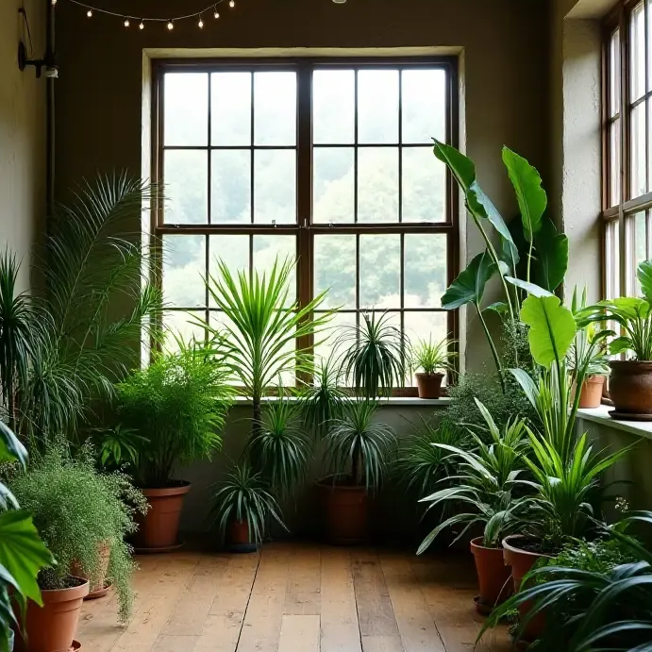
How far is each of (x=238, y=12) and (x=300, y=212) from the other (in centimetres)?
124

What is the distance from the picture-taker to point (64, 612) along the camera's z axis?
3.50 meters

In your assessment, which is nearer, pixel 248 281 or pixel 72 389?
pixel 72 389

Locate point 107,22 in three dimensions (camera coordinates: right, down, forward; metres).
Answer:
(-1.30, -1.81, 5.74)

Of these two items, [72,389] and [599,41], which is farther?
[599,41]

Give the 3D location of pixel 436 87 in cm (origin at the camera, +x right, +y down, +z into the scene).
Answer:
(68, -146, 597)

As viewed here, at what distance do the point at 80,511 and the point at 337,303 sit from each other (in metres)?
2.69

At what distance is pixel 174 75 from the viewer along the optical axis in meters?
5.95

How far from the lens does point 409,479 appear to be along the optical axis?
5639mm

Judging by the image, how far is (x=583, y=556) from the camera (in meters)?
3.08

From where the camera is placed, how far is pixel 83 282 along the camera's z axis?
18.3 ft

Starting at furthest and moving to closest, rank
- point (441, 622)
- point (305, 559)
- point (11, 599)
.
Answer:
point (305, 559), point (441, 622), point (11, 599)

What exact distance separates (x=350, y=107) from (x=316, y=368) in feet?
5.32

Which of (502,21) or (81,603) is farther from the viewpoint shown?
(502,21)

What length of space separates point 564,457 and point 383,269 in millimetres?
2087

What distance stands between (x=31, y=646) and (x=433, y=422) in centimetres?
282

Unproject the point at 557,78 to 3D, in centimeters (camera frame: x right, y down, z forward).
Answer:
(128, -137, 544)

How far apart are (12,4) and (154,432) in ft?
7.86

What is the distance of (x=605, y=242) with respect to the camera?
524 centimetres

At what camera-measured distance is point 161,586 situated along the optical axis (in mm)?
4566

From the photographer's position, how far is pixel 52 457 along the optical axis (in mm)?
3805

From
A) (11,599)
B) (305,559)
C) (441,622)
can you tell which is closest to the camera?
(11,599)

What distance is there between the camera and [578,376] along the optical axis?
4.33m
